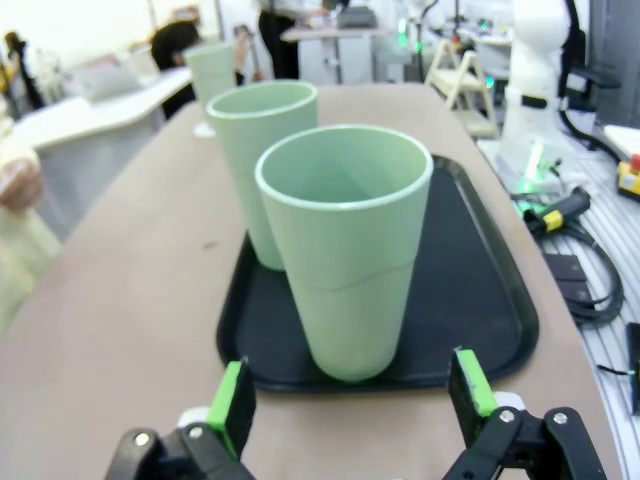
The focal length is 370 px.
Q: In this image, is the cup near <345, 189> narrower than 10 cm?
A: yes
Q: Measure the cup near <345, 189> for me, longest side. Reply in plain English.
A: My estimate is 14.5 cm.
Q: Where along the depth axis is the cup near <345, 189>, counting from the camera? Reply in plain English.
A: I'd say 23.1 cm.
